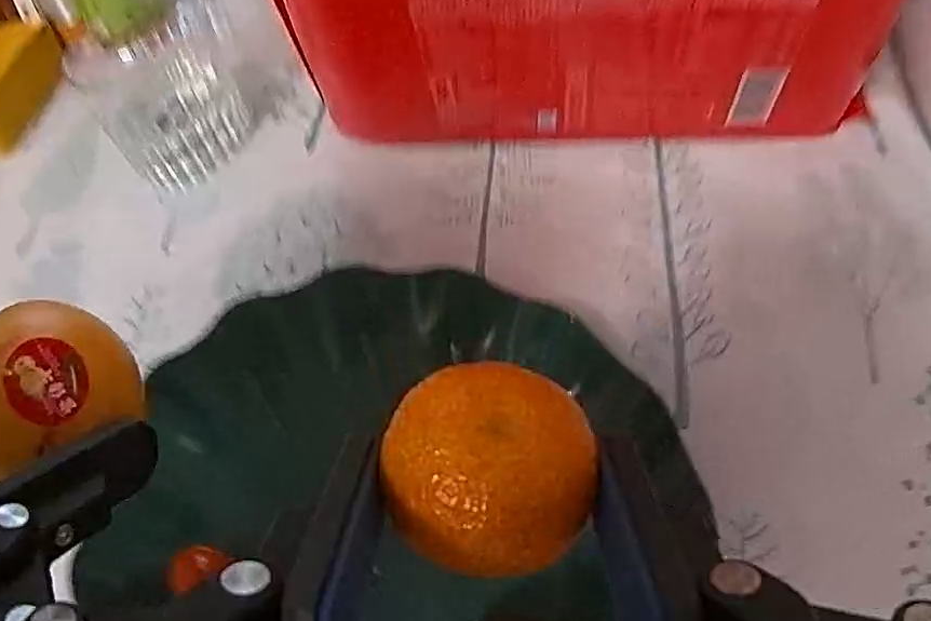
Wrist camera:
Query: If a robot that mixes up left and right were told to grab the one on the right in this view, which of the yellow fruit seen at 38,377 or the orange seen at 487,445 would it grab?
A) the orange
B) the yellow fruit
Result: B
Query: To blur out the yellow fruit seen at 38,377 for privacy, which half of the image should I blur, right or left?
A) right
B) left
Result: B
